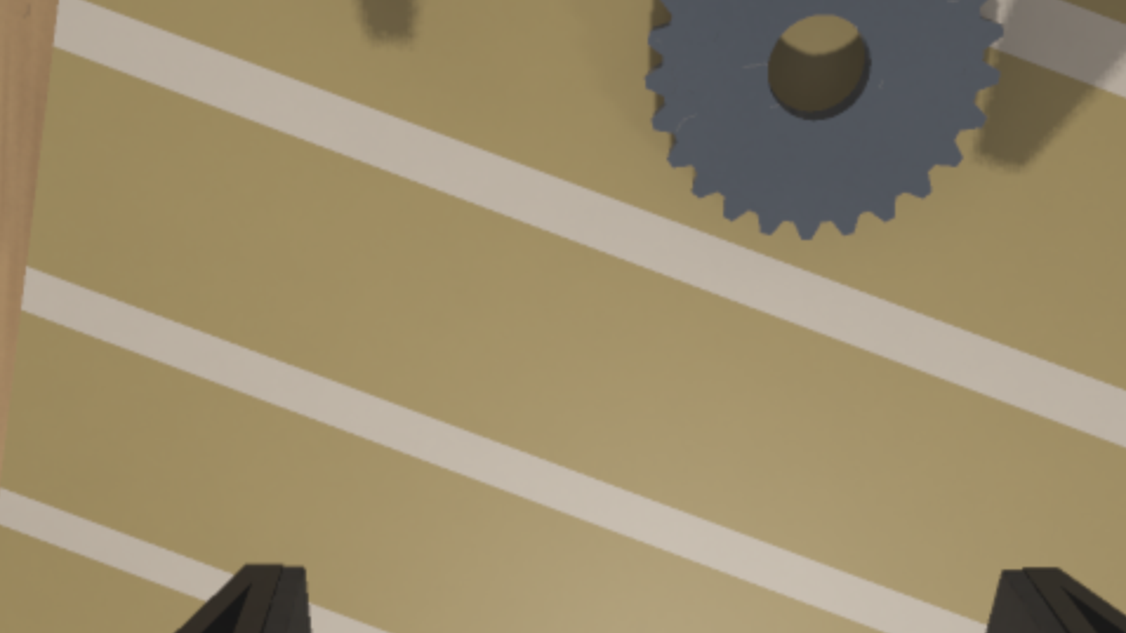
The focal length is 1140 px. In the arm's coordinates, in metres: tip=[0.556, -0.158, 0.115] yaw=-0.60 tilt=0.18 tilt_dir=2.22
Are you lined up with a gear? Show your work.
Gear: pixel (891, 92)
Spot straight below the gripper: (672, 415)
Gap right in the image ≈ 0.023 m
Gap up in the image ≈ 0.046 m
Image right, in the arm's axes = (cos(yaw), sin(yaw)) = (cos(-0.60), sin(-0.60)) = (0.825, -0.565)
Image up, in the arm's axes = (-sin(yaw), cos(yaw)) = (0.565, 0.825)
Move = gap right × image right + gap up × image up = 0.023 × (0.825, -0.565) + 0.046 × (0.565, 0.825) = (0.045, 0.025) m
Goal = tip + move = (0.556, -0.158) + (0.045, 0.025) = (0.601, -0.133) m
Distance to move = √(0.045² + 0.025²) = 0.051 m
Lined up (within 0.02 m)? 0.051 ≥ 0.02, so no
